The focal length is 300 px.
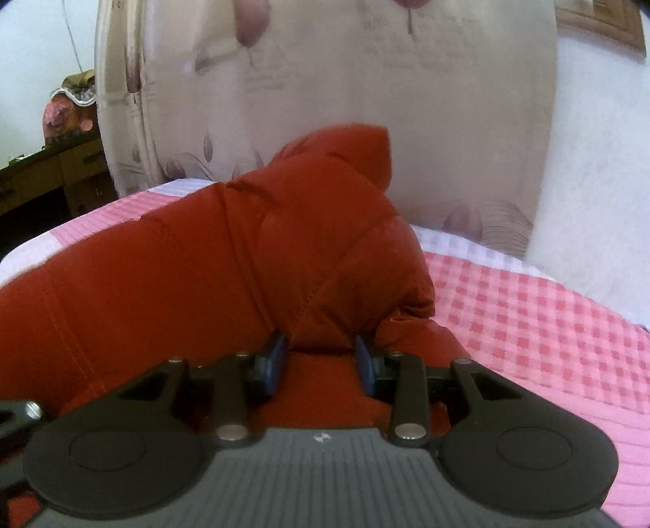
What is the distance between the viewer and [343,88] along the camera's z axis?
0.359 m

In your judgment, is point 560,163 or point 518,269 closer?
point 560,163

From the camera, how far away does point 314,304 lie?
0.120 metres

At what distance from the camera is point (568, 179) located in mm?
260

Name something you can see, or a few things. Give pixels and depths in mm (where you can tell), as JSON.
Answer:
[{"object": "patterned headboard", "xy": [366, 89], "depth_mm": 341}, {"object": "wooden cabinet", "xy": [49, 179]}, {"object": "jacket", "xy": [252, 252], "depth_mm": 129}]

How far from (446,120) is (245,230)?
0.303 meters

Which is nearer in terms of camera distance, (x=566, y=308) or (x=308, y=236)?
(x=308, y=236)

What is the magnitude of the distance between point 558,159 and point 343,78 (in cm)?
29.8

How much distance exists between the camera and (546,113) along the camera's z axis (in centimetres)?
23.8

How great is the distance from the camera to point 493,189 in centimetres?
31.8

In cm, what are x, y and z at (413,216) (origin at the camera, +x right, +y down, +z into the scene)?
(12.8, -8.3, 40.3)

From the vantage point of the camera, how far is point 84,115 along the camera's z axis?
31.47 inches

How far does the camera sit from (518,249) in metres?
0.332

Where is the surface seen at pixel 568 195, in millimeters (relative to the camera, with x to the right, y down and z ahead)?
(301, -99, 267)

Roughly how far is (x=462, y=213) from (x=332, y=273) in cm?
30.6

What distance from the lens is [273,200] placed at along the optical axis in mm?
135

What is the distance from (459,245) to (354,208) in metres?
0.292

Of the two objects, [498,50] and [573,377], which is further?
[498,50]
